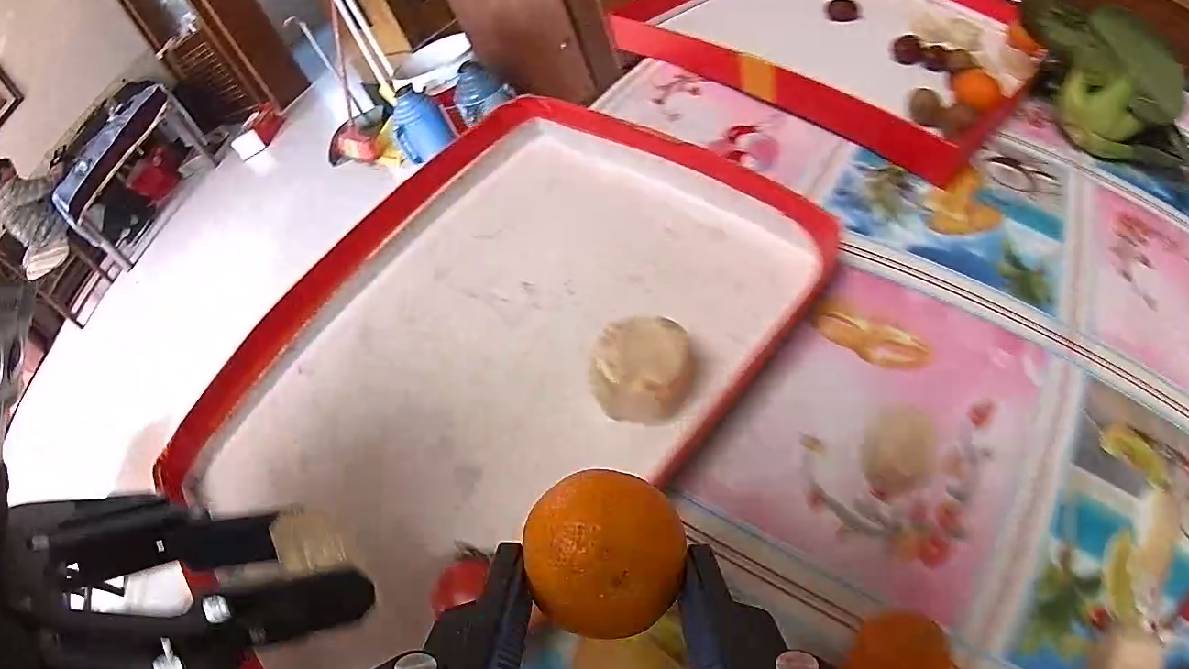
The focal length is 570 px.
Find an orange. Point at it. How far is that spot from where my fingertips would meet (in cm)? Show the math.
Where the fingertips would meet: at (605, 569), depth ≈ 12.9 cm
Orange: at (603, 538), depth ≈ 10.6 cm
Forward = object depth − fingertip depth = 10.6 − 12.9 = -2.3 cm
Right of the fingertips ≈ -0.1 cm
Down from the fingertips ≈ -1.3 cm
Straight-line distance = √(forward² + right² + down²) = √((-2.3)² + (-0.1)² + (-1.3)²) = 2.6 cm
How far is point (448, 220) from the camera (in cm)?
29.3
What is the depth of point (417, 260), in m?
0.284
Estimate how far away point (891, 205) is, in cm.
24.2
